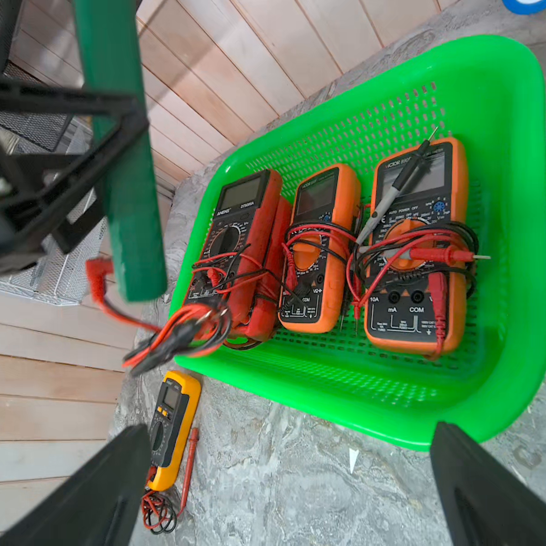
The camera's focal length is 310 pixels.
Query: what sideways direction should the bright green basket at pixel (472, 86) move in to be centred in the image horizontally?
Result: Left
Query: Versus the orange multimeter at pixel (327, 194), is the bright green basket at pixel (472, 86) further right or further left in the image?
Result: Right
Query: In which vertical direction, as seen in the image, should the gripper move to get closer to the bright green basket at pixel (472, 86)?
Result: Up
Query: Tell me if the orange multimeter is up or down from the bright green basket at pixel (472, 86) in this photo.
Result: Down
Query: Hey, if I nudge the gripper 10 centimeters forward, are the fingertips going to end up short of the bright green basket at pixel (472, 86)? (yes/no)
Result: Yes
